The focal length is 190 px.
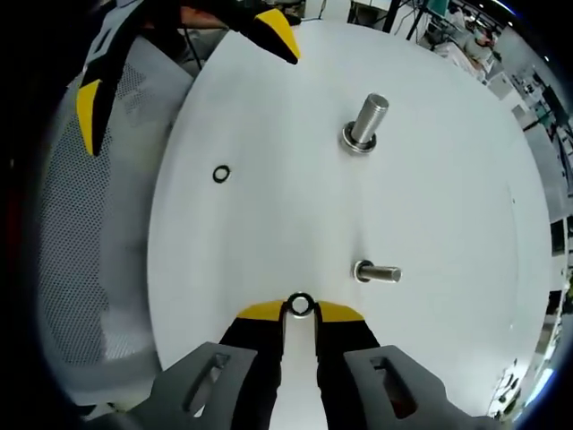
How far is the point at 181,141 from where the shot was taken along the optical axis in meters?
0.18

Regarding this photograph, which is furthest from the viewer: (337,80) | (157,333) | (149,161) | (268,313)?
(337,80)

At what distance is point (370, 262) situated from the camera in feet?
0.48

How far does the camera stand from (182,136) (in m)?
0.18

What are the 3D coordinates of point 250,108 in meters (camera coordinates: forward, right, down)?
(0.189, -0.050, -0.128)

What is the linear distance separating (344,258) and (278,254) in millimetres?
55

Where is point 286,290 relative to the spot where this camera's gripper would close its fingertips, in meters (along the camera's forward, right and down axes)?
(0.023, -0.010, -0.003)

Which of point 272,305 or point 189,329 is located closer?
point 272,305

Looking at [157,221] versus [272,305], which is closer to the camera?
[272,305]

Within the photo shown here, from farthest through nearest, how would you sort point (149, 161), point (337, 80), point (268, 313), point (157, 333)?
point (337, 80), point (149, 161), point (157, 333), point (268, 313)

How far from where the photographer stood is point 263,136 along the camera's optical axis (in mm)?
180

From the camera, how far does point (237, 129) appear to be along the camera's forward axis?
0.18 meters

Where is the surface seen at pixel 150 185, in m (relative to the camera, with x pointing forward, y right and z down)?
(0.175, -0.167, -0.039)

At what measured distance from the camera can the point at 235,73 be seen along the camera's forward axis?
0.21 meters

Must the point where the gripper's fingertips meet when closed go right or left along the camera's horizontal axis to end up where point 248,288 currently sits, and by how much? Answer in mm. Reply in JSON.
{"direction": "left", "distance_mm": 42}

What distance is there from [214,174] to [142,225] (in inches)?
4.16

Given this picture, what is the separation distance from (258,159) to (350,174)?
89 millimetres

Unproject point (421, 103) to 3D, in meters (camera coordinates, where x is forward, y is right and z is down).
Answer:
(0.200, 0.195, -0.177)

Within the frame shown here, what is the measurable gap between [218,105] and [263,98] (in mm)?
57

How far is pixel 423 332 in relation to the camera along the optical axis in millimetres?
136

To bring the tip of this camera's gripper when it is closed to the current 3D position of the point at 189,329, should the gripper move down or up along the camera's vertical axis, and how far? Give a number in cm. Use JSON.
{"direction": "down", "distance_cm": 4.3}

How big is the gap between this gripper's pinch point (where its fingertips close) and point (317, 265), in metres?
0.04

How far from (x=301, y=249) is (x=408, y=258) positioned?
103mm

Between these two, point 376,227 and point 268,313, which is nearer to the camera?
point 268,313

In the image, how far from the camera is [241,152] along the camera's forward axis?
6.92 inches

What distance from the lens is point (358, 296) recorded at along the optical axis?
0.15 metres

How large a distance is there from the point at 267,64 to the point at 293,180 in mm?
205
